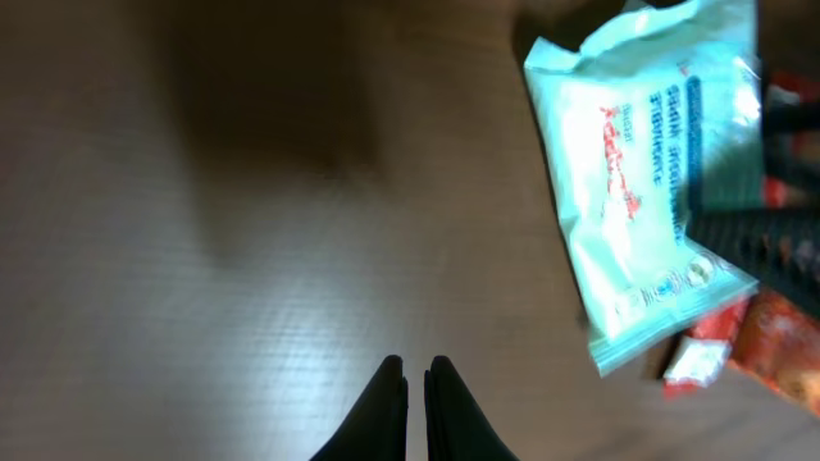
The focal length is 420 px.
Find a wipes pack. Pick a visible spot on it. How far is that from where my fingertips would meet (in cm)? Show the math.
Where the fingertips would meet: pixel (408, 378), depth ~ 9.5 cm
Wipes pack: pixel (647, 100), depth ~ 12.7 cm
Ahead = object depth - fingertip depth = 12.7 - 9.5 = 3.2 cm
Right of the fingertips ~ 7.3 cm
Down from the fingertips ~ -7.4 cm
Distance = sqrt(ahead**2 + right**2 + down**2) = sqrt(3.2**2 + 7.3**2 + (-7.4)**2) = 10.9 cm
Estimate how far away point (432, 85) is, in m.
0.131
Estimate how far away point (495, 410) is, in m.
0.181
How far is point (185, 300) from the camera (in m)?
0.127
